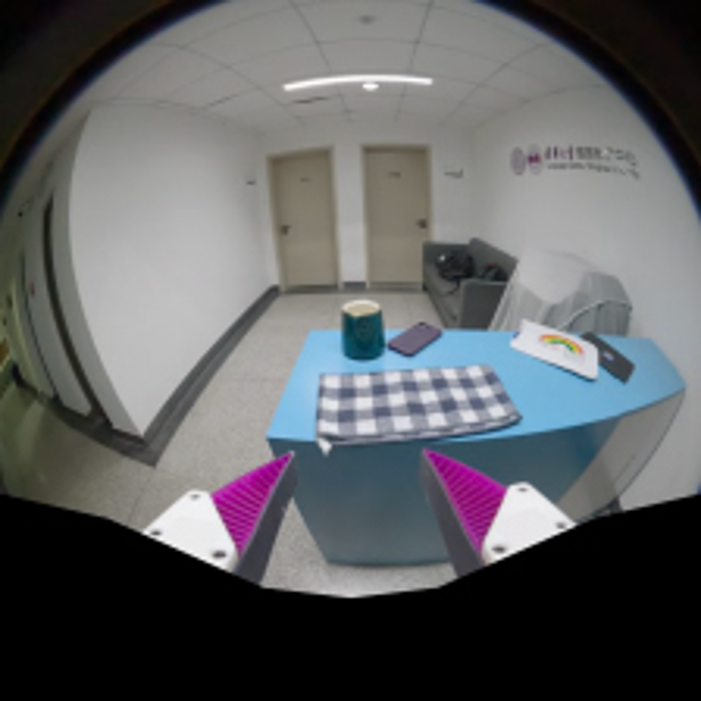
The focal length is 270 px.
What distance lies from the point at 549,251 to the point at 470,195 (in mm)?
2721

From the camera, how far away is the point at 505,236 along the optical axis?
2.527 m

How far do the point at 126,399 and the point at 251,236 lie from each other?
2764mm

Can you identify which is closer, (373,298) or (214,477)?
(214,477)

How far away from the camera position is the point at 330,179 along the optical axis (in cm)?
339.6

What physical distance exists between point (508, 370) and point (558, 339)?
0.292m

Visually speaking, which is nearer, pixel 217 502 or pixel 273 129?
pixel 217 502

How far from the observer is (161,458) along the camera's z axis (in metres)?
1.413

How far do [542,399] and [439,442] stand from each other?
279 mm

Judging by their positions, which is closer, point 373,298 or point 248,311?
point 248,311

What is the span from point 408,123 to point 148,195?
132.73 inches

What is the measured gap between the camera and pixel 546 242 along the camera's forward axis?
1.796m

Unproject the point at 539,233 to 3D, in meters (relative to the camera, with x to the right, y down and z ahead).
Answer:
(1.712, -1.057, 1.864)

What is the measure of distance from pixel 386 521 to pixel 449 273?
9.133ft

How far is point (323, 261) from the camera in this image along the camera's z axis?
4017 millimetres

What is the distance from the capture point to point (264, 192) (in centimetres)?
337.8

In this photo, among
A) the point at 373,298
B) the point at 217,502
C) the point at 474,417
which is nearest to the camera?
the point at 217,502

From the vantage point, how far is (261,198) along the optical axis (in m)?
3.428

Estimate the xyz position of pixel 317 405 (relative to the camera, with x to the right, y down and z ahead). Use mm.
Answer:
(-63, 105, 508)

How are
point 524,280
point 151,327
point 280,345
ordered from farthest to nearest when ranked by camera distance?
point 280,345 > point 151,327 > point 524,280

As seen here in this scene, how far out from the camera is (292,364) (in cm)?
237.9

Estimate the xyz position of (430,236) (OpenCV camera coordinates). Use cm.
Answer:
(113.7, -162.7, 358.5)

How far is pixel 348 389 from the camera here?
21.49 inches
